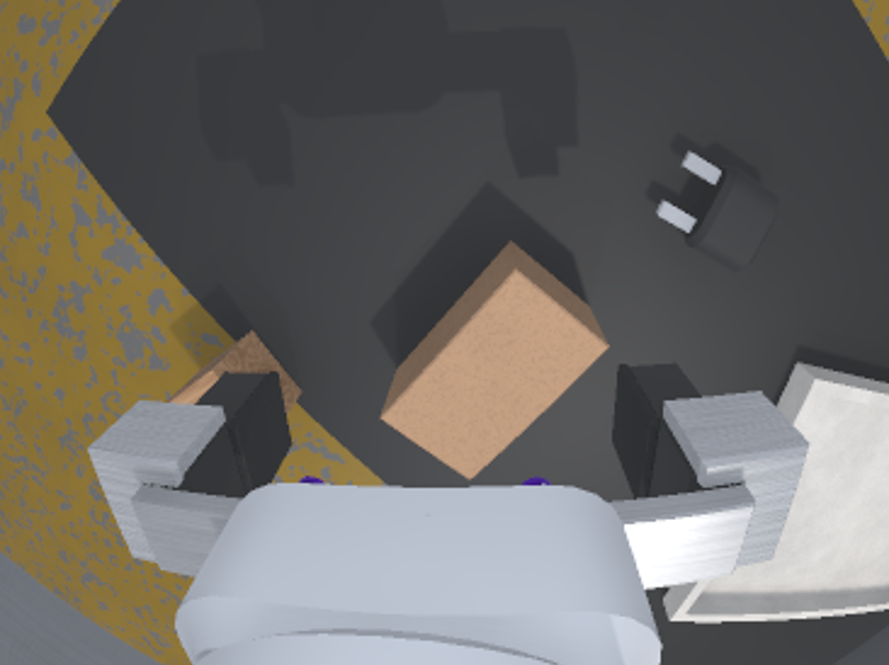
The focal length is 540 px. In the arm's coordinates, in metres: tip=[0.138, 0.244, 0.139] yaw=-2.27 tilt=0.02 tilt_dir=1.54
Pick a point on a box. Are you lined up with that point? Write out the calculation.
Box: pixel (494, 362)
Spot straight below the gripper: (464, 288)
Error right in the picture: about 0.012 m
Error up in the picture: about -0.014 m
Picture right, in the arm's axes = (cos(yaw), sin(yaw)) = (cos(-2.27), sin(-2.27)) = (-0.644, -0.765)
Picture up, in the arm's axes = (-sin(yaw), cos(yaw)) = (0.765, -0.644)
Move = error right * picture right + error up * picture up = 0.012 * (-0.644, -0.765) + (-0.014) * (0.765, -0.644) = (-0.018, 0.000) m
Target = tip + move = (0.138, 0.244) + (-0.018, 0.000) = (0.120, 0.244) m
Length of the move = sqrt((-0.018)^2 + 0.000^2) = 0.018 m
Lined up (within 0.02 m)? 0.018 < 0.02, so yes
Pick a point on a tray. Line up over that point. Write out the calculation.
Tray: pixel (868, 501)
Spot straight below the gripper: (464, 288)
Error right in the picture: about 0.247 m
Error up in the picture: about -0.149 m
Picture right, in the arm's axes = (cos(yaw), sin(yaw)) = (cos(-2.27), sin(-2.27)) = (-0.644, -0.765)
Picture up, in the arm's axes = (-sin(yaw), cos(yaw)) = (0.765, -0.644)
Move = error right * picture right + error up * picture up = 0.247 * (-0.644, -0.765) + (-0.149) * (0.765, -0.644) = (-0.273, -0.093) m
Target = tip + move = (0.138, 0.244) + (-0.273, -0.093) = (-0.135, 0.151) m
Length of the move = sqrt((-0.273)^2 + (-0.093)^2) = 0.288 m
Lined up already (within 0.02 m)? 0.288 >= 0.02, so no
